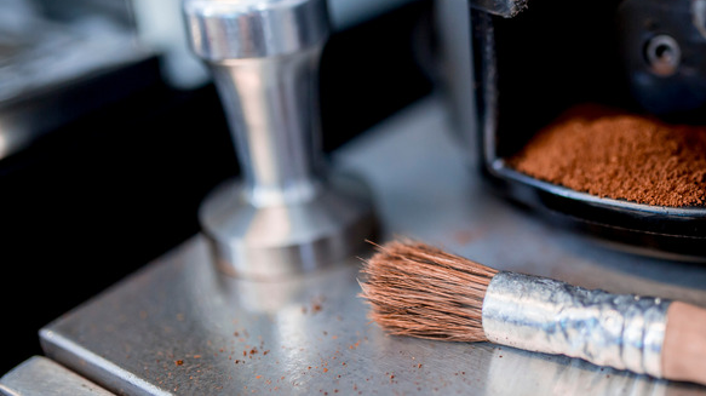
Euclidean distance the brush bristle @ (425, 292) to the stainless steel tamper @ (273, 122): 3.1 inches
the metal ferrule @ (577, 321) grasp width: 0.7 inches
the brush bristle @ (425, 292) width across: 1.1 inches
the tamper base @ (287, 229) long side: 2.2 inches
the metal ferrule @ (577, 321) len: 2.0 inches
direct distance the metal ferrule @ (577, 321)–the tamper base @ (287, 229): 4.5 inches
